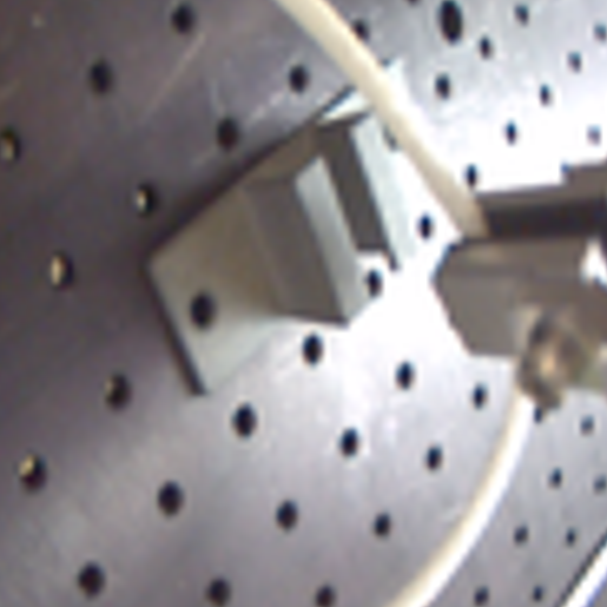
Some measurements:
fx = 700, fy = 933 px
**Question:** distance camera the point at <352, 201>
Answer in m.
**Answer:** About 0.171 meters.

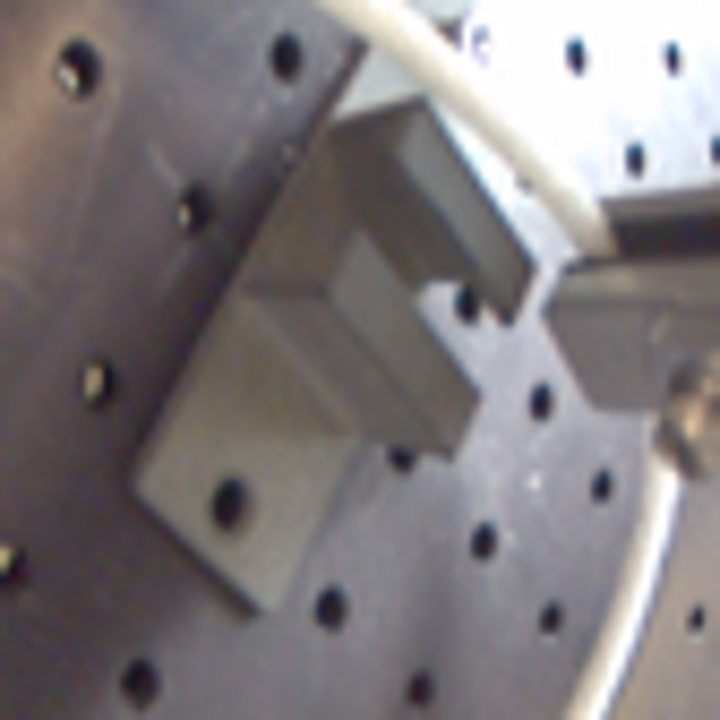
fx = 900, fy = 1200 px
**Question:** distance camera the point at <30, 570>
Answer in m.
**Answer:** About 0.122 meters.

